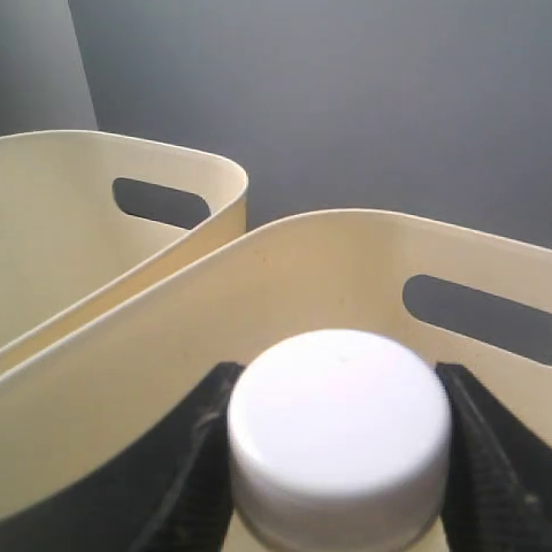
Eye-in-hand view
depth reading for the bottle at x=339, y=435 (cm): 9.0
